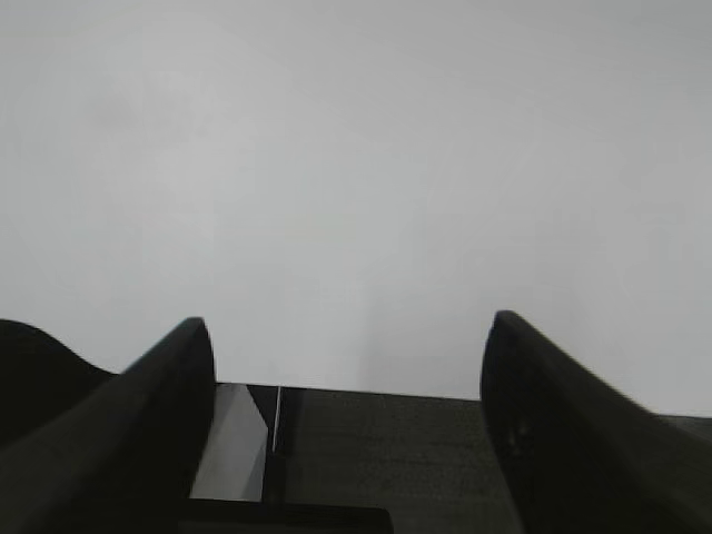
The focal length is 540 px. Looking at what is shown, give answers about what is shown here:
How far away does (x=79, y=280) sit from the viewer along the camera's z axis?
27.1cm

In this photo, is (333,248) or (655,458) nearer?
(655,458)

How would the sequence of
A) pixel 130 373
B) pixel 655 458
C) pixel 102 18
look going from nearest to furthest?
pixel 655 458 < pixel 130 373 < pixel 102 18

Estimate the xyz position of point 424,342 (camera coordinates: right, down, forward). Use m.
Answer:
(0.034, 0.049, 0.279)

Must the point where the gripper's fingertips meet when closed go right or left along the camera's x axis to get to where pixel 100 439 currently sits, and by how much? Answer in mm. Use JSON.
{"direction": "left", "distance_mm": 33}

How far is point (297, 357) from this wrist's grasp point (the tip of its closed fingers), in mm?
162

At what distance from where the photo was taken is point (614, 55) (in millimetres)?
273

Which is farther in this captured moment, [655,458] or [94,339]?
[94,339]

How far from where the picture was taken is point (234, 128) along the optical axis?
269 mm

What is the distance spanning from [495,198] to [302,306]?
0.11 m

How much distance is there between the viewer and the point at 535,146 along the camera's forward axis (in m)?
0.27

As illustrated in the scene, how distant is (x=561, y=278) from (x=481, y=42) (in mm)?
125

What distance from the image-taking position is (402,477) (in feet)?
3.13

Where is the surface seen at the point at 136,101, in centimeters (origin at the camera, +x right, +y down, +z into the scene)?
(-10.8, -7.0, 26.6)

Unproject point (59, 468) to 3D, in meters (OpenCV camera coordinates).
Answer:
(-0.036, 0.027, 0.066)

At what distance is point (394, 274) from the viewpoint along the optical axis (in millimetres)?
276

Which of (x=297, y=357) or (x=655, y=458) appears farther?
(x=297, y=357)

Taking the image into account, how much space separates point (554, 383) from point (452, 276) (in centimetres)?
18.8

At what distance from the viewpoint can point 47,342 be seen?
0.27 m

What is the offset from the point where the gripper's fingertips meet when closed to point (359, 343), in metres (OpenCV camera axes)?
(0.002, 0.024, 0.157)

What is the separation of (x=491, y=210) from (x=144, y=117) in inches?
6.98

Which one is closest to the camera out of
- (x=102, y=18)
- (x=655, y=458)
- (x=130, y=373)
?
(x=655, y=458)

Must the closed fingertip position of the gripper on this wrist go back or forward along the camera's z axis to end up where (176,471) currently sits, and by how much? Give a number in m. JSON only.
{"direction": "back", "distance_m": 0.024}

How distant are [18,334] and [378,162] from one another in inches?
7.76

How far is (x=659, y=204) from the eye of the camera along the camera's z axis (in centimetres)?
27.8

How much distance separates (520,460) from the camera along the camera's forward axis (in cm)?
10.3

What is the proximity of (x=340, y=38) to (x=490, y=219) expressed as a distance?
0.381 feet
